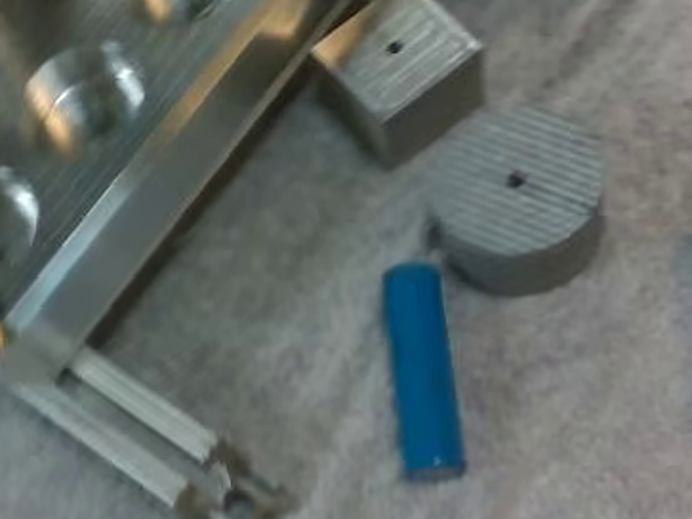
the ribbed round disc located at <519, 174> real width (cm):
4.8
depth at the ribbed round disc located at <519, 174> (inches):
13.5
